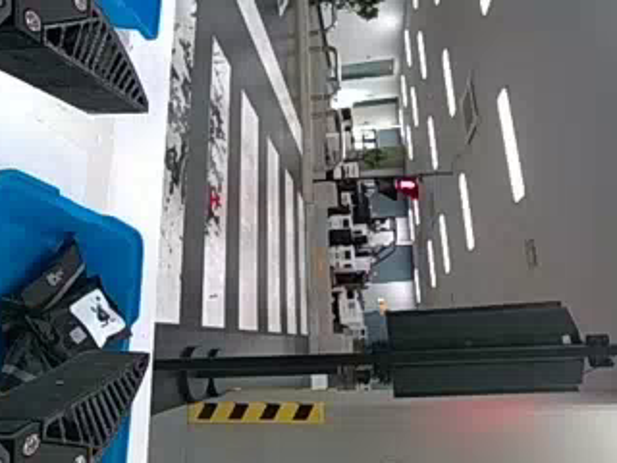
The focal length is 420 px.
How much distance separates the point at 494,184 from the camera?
207.67 inches

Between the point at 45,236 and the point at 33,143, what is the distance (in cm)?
11.1

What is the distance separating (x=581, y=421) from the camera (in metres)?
2.111

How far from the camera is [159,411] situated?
2127 mm

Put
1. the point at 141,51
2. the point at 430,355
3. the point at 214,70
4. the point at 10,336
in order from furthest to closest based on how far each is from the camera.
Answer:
the point at 214,70 > the point at 430,355 > the point at 141,51 > the point at 10,336

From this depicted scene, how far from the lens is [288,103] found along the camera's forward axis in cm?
637.8

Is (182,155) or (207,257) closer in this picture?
(182,155)

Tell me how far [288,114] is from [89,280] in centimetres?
608.8

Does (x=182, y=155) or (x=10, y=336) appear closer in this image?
(x=10, y=336)

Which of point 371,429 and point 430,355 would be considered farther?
point 371,429

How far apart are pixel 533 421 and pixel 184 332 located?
1.949m

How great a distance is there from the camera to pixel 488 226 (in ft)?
18.494

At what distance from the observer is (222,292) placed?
3151 mm

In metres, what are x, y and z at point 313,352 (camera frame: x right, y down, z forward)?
(0.074, 1.941, 6.747)

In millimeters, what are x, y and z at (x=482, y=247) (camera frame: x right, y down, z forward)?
(2477, 232, 5979)

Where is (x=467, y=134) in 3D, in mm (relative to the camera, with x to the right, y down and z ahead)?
(2284, -1403, 6035)

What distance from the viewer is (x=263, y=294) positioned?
167.23 inches

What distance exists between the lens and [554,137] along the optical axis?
3.577 meters

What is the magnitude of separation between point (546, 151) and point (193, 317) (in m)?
3.324

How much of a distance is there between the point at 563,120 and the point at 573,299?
4.806ft

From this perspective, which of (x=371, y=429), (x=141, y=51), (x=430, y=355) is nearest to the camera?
(x=141, y=51)

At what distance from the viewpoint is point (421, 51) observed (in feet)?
24.315

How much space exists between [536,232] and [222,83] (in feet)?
10.618
